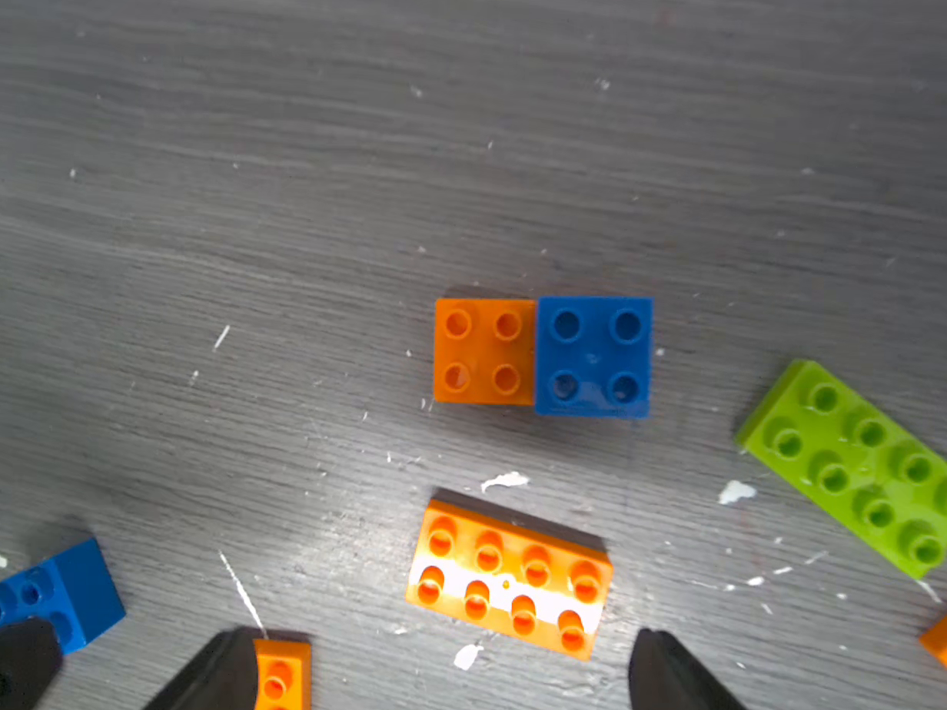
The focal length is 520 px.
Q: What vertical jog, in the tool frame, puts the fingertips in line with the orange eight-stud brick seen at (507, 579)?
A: Down 48 millimeters
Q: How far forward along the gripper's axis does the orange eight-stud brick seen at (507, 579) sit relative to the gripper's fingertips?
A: Around 59 millimeters
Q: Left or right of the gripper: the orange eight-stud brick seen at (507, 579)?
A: Right
